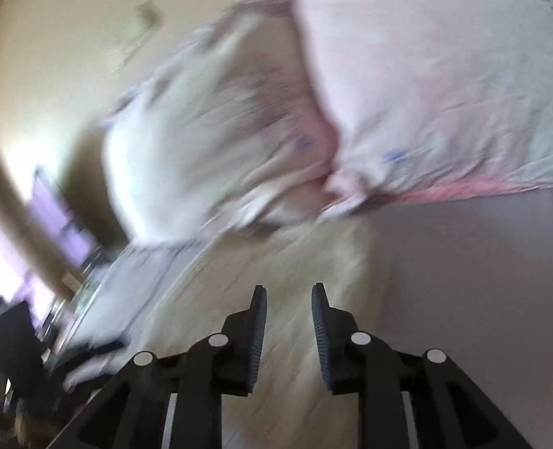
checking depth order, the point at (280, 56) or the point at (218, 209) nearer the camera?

The point at (280, 56).

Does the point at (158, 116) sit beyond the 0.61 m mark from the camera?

No.

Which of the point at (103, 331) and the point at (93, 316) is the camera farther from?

The point at (93, 316).

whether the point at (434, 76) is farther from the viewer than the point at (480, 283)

Yes.

